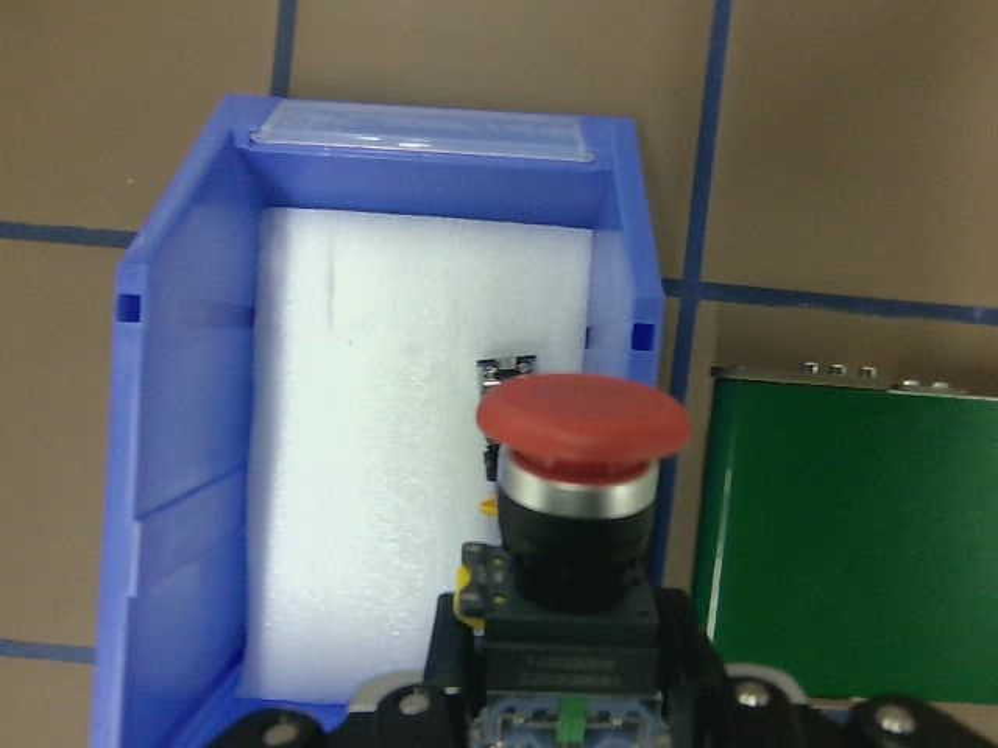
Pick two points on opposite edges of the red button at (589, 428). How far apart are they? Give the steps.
True size ~ 3.9 cm
Edge pixels: (481, 428), (690, 428)
Size in the image = 690 - 481 = 209 px
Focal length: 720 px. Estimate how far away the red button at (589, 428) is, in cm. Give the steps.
Distance from the camera = focal length * true size / size in the image = 720 * 3.9 / 209 = 13.4 cm
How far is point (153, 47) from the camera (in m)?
0.394
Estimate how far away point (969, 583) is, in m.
0.347
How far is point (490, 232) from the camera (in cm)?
37.8
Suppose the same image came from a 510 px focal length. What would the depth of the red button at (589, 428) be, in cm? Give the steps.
Distance from the camera = focal length * true size / size in the image = 510 * 3.9 / 209 = 9.5 cm
